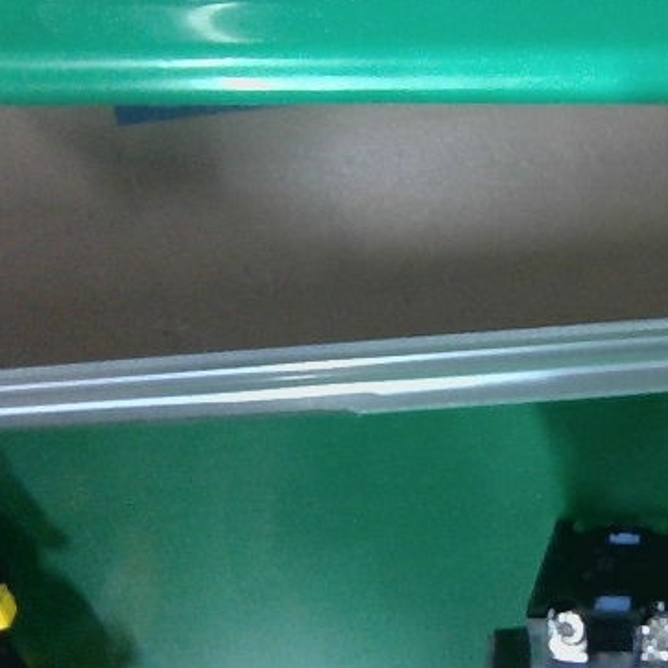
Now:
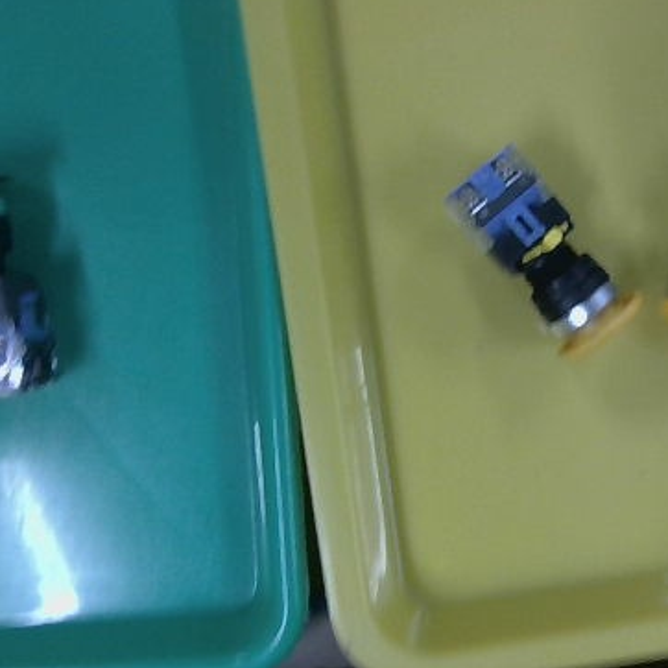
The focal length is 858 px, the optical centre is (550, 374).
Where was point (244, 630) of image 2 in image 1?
out of view
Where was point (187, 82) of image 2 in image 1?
out of view
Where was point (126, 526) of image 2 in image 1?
out of view
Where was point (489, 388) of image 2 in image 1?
out of view
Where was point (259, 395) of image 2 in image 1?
out of view
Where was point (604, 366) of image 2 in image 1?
out of view
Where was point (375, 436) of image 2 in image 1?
out of view
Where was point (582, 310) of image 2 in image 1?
out of view
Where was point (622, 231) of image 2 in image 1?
out of view
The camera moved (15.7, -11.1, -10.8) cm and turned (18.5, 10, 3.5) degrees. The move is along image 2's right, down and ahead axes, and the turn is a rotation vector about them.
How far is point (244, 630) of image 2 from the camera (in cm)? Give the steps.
Same point in image 1: out of view, so can't triangulate
Depth ~ 31.5 cm
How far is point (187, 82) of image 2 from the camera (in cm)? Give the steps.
Same point in image 1: out of view, so can't triangulate
Depth ~ 30.5 cm
